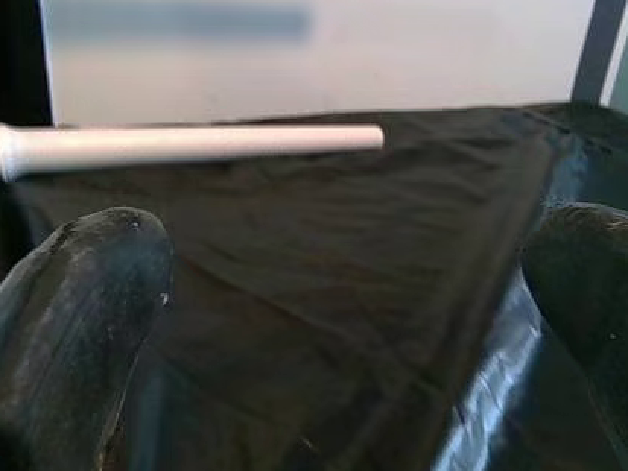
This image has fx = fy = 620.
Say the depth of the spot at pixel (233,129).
around 548 mm
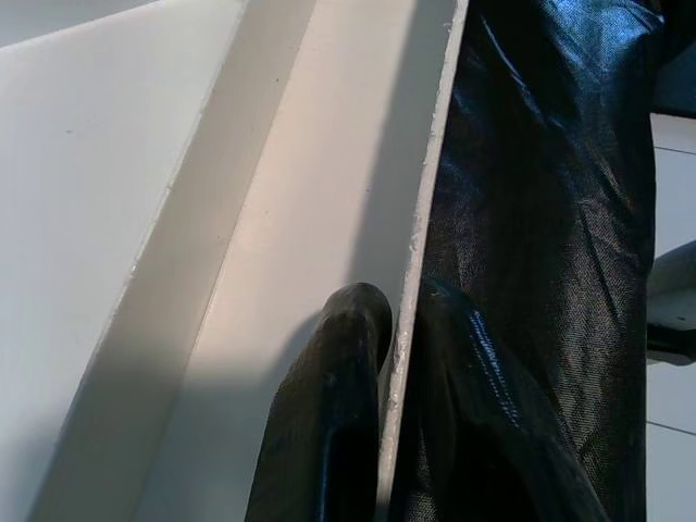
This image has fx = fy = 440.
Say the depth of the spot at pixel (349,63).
around 166 mm
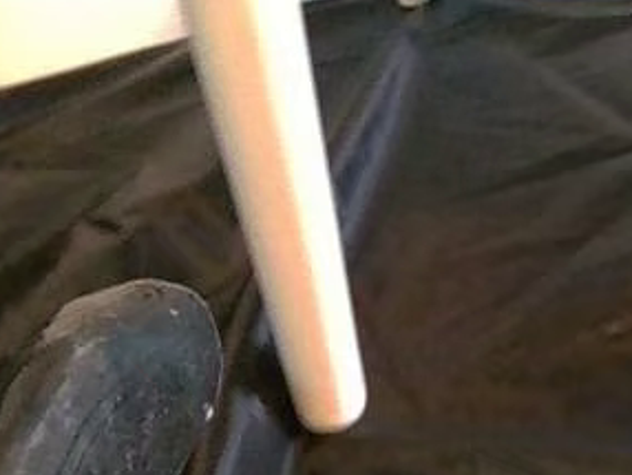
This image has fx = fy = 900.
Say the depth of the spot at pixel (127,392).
around 78 mm
